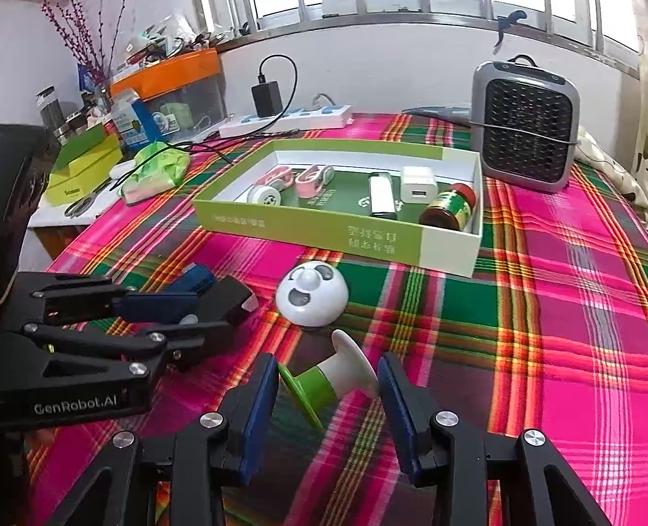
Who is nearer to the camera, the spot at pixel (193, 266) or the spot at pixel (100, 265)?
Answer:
spot at pixel (193, 266)
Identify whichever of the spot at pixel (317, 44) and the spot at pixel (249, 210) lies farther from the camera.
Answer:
spot at pixel (317, 44)
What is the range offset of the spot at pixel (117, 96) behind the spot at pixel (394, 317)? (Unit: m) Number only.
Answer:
0.365
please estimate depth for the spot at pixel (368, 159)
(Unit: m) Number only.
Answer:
0.311
